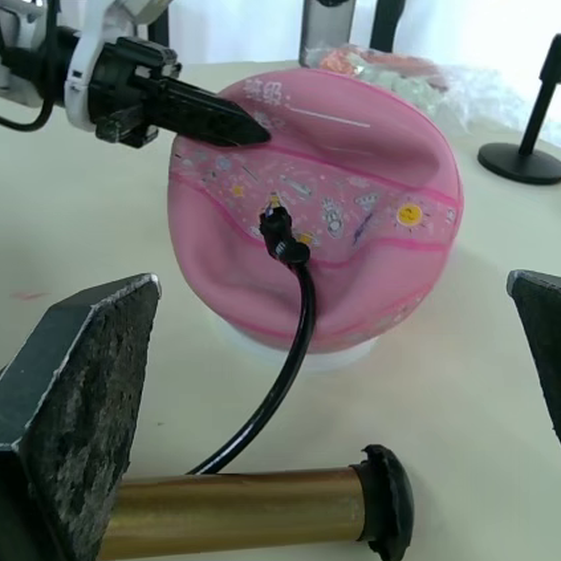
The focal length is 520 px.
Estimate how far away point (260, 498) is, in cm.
21.6
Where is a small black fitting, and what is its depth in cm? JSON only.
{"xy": [386, 491], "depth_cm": 22.4}
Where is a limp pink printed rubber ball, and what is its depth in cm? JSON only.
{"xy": [360, 167], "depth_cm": 30.1}
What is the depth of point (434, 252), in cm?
26.4
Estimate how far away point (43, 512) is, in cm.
6.0
